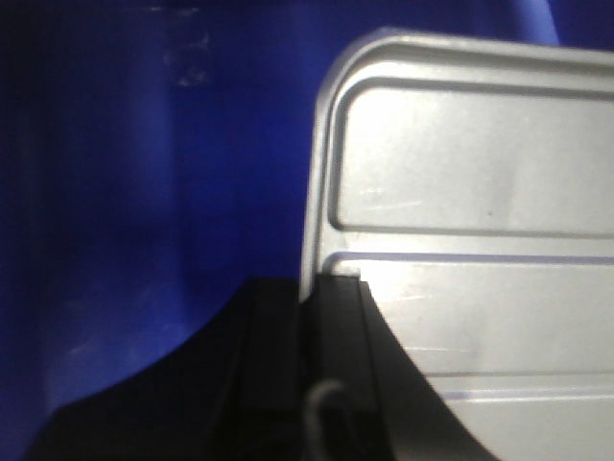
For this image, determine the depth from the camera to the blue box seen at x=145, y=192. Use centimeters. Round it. 30 cm
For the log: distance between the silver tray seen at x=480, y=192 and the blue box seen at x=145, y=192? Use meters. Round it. 0.22 m
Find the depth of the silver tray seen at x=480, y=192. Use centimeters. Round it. 13 cm
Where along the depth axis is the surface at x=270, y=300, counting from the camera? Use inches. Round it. 4 in
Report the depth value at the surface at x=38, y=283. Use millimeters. 277 mm
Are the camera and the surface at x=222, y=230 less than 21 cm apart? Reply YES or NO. NO
